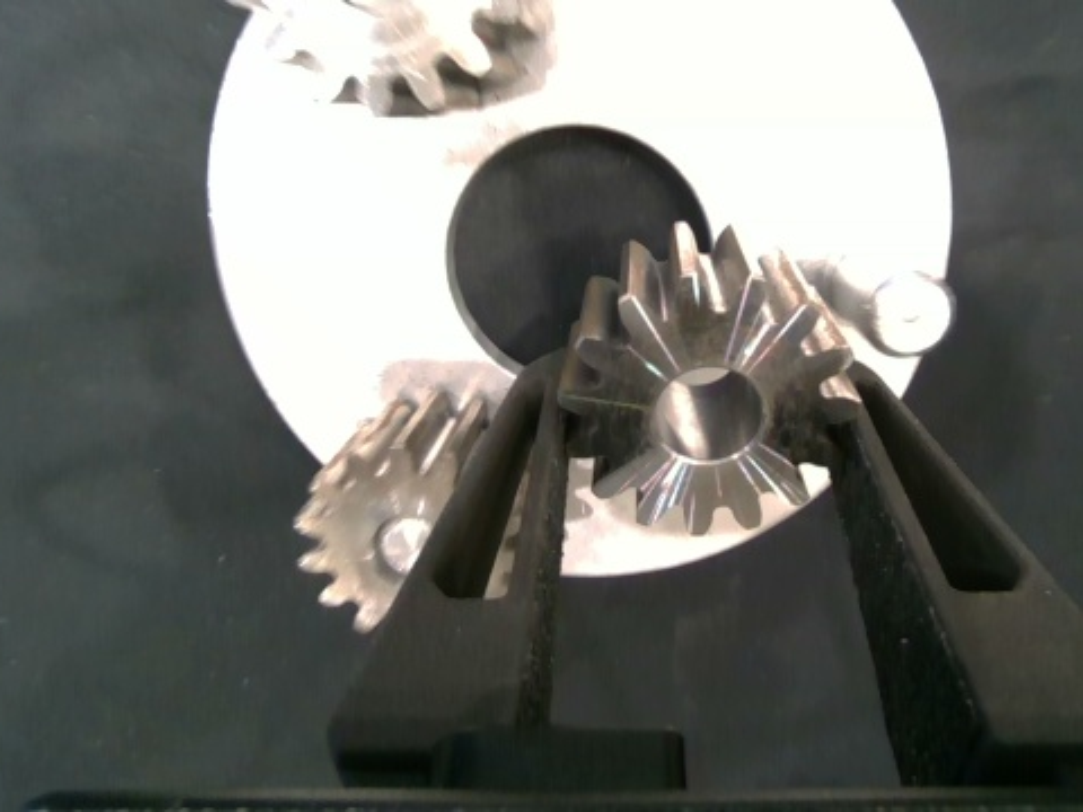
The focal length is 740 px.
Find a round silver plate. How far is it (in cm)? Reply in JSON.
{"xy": [779, 100], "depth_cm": 12.1}
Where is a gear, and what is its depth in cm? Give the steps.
Location: (709, 357)
Endpoints: (579, 323), (800, 431)
Size in pixels = √((800 - 579)² + (431 - 323)²) = 246 px
Physical size ≈ 3.6 cm
Depth = focal length · physical size / size in pixels = 740 · 3.6 / 246 = 10.8 cm
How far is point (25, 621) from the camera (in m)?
0.179
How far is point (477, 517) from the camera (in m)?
0.087
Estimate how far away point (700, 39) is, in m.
0.117
